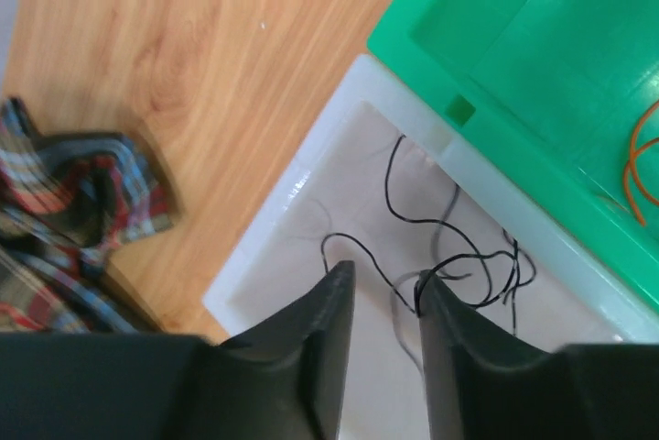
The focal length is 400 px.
How far is the plaid cloth at (77, 192) from the end effector fingertips?
=> 24.7 cm
